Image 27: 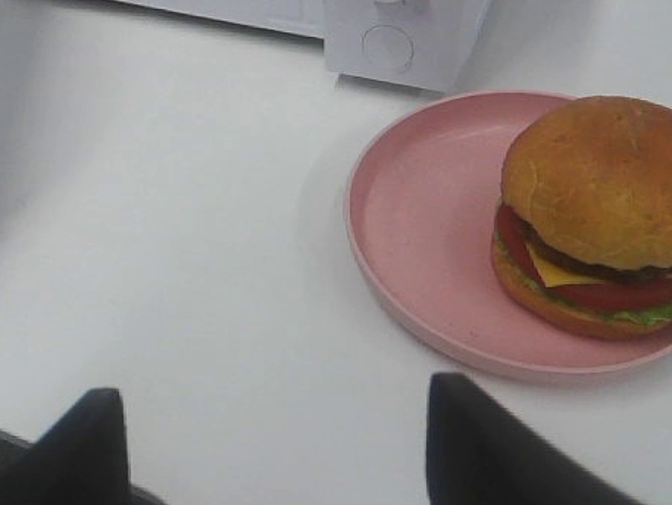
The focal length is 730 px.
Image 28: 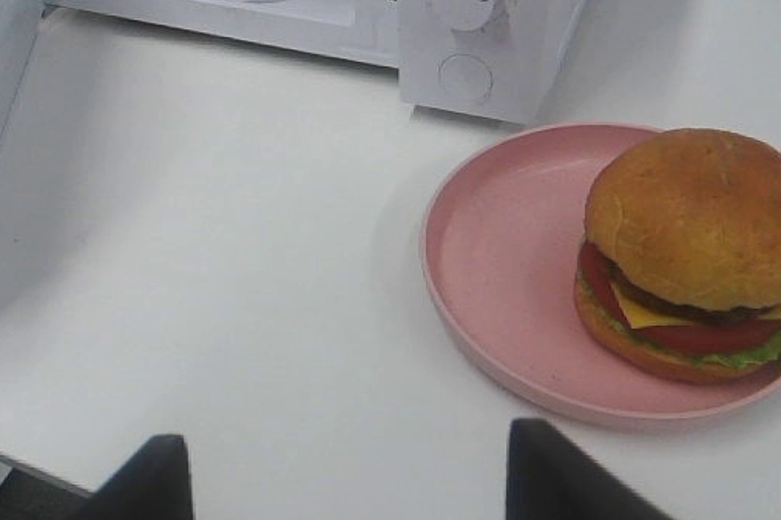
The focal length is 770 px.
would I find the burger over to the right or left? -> right
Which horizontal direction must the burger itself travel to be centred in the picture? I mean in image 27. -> left
